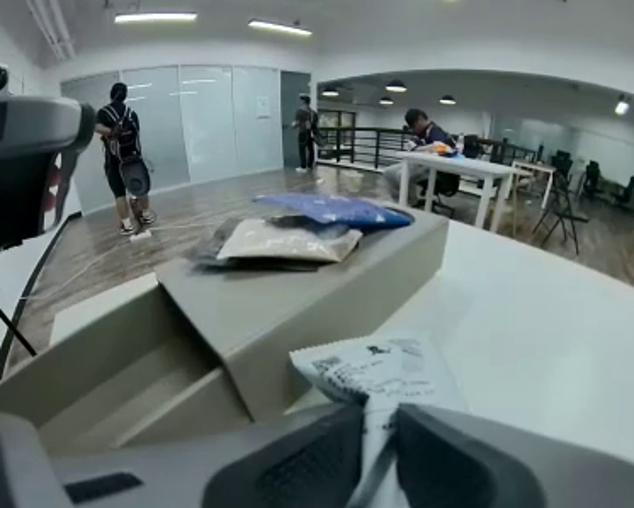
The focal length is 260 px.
The surface at (590, 240) sits 210 centimetres from the camera.
Of the pair the surface at (221, 216) and the surface at (196, 279), the one farther out is the surface at (221, 216).
The range from the camera to the surface at (198, 165) is 498 centimetres.
The distance between the lens and the surface at (250, 403) is 12 centimetres.
The surface at (238, 182) has a depth from the camera of 479 centimetres.
The distance separating the surface at (198, 165) and the surface at (590, 240) is roughly 661 centimetres.
